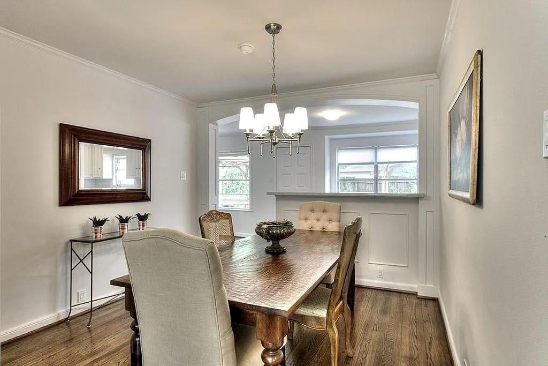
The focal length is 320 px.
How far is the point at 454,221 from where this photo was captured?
2301 millimetres

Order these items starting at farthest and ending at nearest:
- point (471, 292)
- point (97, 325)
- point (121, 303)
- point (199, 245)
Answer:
1. point (121, 303)
2. point (97, 325)
3. point (471, 292)
4. point (199, 245)

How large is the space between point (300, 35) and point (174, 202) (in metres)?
2.71

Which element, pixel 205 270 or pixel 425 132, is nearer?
pixel 205 270

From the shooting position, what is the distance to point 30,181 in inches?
105

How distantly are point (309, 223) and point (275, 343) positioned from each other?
84.7 inches

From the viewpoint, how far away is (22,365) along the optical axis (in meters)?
2.17

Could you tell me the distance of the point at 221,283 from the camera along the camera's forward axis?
131 cm

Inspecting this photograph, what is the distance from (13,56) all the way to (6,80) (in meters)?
0.21

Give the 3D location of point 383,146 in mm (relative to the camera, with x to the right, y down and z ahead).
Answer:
(2383, -792, 6992)

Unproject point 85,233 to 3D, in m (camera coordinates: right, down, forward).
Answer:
(-1.85, 0.50, 3.14)

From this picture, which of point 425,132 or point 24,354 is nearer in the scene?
point 24,354

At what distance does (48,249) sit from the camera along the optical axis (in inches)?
111

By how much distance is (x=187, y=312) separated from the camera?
52.8 inches

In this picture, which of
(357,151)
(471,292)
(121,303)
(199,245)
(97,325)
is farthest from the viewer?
(357,151)

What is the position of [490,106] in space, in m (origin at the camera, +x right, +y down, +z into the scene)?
(0.87, -0.31, 1.29)

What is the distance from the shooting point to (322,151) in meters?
7.02

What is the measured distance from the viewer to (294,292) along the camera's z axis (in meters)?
1.52

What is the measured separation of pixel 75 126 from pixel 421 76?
356 centimetres

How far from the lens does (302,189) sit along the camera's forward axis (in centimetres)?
710

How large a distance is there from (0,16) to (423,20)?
3.04 m

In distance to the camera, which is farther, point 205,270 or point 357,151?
point 357,151

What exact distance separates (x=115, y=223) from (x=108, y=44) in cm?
178
